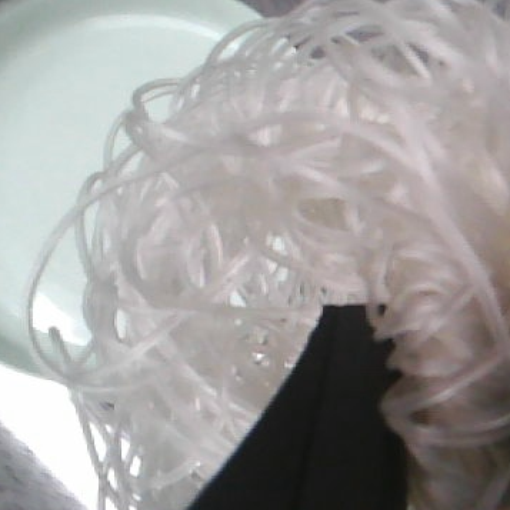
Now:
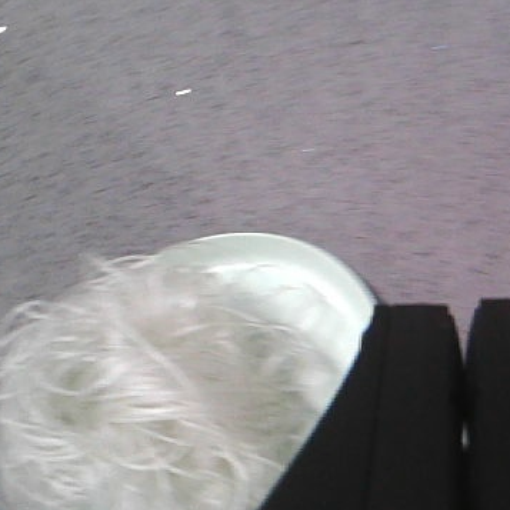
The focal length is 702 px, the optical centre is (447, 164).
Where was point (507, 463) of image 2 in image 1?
on the gripper
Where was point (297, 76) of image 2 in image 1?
out of view
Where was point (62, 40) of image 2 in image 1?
out of view
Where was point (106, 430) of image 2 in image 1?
out of view
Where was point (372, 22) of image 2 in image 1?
out of view
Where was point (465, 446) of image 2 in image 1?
on the gripper
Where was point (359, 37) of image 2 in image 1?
out of view
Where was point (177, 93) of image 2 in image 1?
out of view
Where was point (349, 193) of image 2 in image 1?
out of view
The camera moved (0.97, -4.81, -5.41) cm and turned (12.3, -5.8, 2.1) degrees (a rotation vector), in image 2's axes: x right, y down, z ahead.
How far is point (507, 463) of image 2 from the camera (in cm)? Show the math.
In image 1: it moves with the camera, so can't triangulate
Depth by eye ≈ 7.5 cm
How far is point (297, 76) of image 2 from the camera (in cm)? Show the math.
In image 1: out of view, so can't triangulate
Depth by eye ≈ 51.0 cm
